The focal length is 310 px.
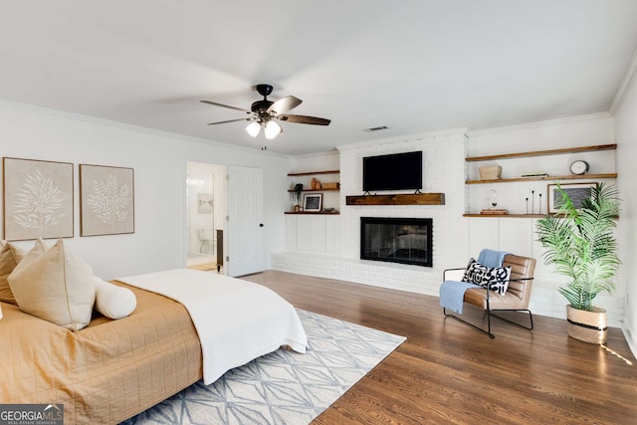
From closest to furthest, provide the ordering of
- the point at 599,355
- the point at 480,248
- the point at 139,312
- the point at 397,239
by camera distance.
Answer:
1. the point at 139,312
2. the point at 599,355
3. the point at 480,248
4. the point at 397,239

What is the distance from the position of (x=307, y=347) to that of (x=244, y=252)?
11.5 ft

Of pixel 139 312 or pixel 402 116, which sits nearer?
pixel 139 312

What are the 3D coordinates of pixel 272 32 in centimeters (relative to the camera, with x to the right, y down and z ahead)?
(-31, -122, 210)

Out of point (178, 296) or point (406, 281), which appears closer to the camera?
point (178, 296)

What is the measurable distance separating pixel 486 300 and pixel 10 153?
213 inches

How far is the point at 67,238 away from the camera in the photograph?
385 centimetres

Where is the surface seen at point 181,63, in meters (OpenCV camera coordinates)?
(-1.11, -1.21, 2.53)

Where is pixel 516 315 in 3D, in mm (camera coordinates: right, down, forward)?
(2422, 1257, 3816)

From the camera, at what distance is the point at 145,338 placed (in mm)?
1954

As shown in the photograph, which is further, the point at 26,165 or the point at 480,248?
the point at 480,248

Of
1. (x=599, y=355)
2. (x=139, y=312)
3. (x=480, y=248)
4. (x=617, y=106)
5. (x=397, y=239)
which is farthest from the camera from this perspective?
(x=397, y=239)

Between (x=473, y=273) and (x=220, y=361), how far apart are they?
9.76ft

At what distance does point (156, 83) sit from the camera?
2912mm

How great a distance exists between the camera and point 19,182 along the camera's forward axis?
3.49 m

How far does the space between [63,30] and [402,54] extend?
7.78ft

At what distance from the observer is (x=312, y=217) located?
652 cm

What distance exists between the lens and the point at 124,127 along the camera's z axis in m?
4.35

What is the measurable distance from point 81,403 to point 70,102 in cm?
320

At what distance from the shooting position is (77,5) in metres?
1.82

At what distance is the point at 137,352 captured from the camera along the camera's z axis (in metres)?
1.91

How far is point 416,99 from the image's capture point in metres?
3.38

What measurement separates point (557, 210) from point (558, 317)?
54.4 inches
